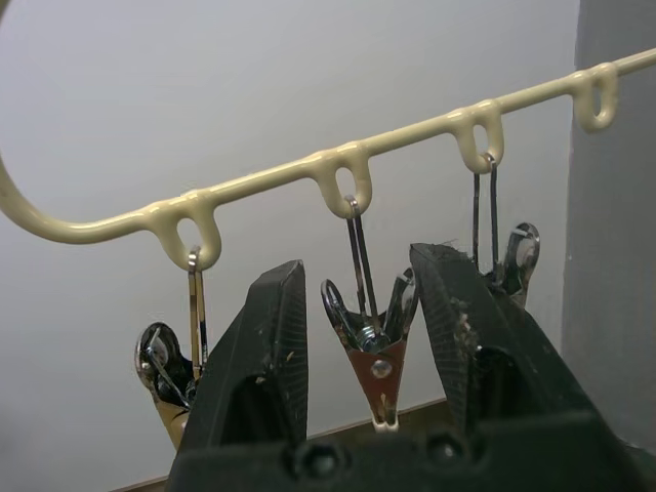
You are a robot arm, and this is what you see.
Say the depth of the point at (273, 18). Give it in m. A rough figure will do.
About 0.70 metres.

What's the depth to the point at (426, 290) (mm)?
About 92 millimetres.

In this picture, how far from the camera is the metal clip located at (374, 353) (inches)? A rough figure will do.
About 5 inches.

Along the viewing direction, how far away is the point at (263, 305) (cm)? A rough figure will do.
About 8 centimetres.

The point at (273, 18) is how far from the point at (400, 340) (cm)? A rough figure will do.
About 71 centimetres.

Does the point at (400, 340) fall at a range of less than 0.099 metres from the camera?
No.

